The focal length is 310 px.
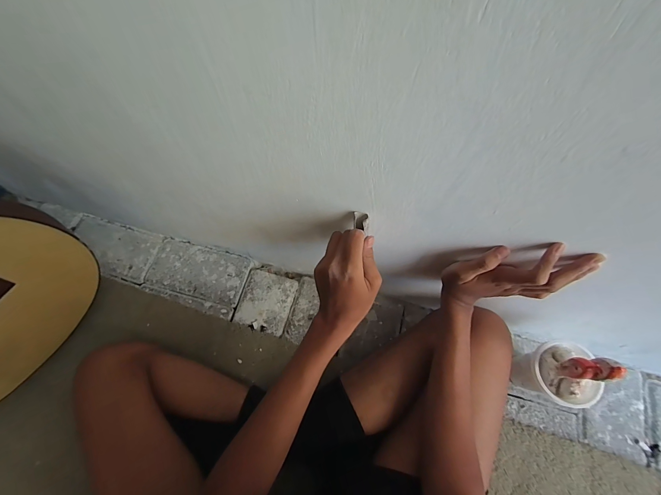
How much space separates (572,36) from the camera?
15.9cm

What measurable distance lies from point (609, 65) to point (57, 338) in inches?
32.41

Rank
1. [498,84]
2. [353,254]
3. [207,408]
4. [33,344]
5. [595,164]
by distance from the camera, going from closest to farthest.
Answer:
[498,84] < [595,164] < [353,254] < [207,408] < [33,344]

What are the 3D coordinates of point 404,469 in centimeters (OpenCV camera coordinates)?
(9.8, 29.4, 40.6)

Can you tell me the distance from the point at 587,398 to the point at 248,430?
1.476 ft

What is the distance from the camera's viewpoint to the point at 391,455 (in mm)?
423

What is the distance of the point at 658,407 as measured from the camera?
1.752 feet

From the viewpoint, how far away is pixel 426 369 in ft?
1.391

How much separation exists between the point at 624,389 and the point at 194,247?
0.872 metres

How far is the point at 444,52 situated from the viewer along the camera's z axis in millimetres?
185

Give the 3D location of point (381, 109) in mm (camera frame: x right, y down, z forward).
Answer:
(38, -105, 233)

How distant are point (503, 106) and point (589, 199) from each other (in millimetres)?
122

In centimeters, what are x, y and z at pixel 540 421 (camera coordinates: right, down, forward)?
(36.4, 30.2, 53.3)

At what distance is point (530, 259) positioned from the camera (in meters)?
0.335

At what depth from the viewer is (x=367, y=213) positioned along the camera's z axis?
1.203 feet

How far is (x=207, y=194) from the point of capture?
457 mm

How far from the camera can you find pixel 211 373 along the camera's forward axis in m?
0.501

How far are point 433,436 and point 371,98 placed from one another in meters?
0.405

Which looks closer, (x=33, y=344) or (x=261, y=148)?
(x=261, y=148)

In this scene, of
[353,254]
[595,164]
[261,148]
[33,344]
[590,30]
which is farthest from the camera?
[33,344]

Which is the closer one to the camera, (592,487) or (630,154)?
(630,154)

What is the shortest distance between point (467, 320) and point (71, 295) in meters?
0.674

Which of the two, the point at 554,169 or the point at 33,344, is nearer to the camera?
the point at 554,169
